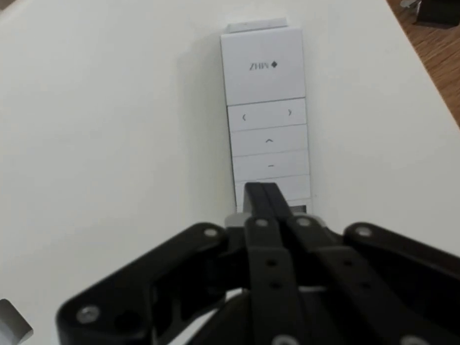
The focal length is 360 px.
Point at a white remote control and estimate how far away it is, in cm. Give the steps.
Location: (262, 44)
Edge pixels: (228, 119), (306, 115)
Span in pixels = √((306 − 228)² + (119 − 115)²) = 78 px
True span ≈ 4.1 cm
Depth = focal length × true span ÷ span in pixels = 360 × 4.1 ÷ 78 = 18.9 cm
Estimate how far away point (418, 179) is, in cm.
21.2
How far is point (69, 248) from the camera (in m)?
0.22
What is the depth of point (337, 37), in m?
0.20
